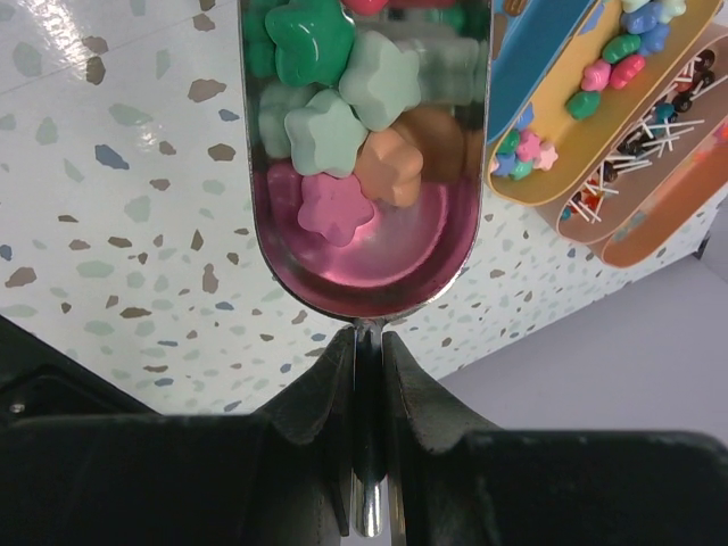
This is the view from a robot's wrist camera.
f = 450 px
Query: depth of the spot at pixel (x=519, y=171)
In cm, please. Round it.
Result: about 36 centimeters
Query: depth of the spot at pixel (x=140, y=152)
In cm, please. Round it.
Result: about 26 centimeters
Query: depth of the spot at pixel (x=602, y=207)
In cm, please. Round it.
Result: about 44 centimeters
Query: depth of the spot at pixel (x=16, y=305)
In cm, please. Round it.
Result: about 29 centimeters
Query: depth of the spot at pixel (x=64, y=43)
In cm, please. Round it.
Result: about 21 centimeters
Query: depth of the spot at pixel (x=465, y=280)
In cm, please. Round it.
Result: about 47 centimeters
